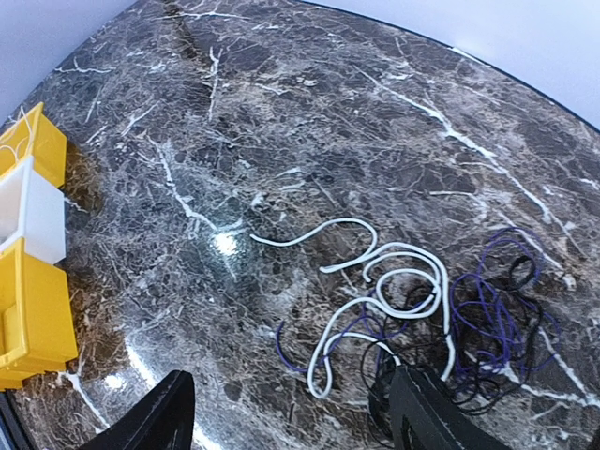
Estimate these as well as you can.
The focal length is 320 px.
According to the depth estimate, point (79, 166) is 37.7 centimetres from the camera.
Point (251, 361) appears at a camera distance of 23.7 centimetres.
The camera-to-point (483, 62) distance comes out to 35.1 centimetres.
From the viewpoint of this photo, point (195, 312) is 26.2 centimetres away.
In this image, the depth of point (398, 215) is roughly 26.7 centimetres.
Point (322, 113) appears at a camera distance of 33.0 centimetres.
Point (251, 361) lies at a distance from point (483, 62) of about 46.1 centimetres.
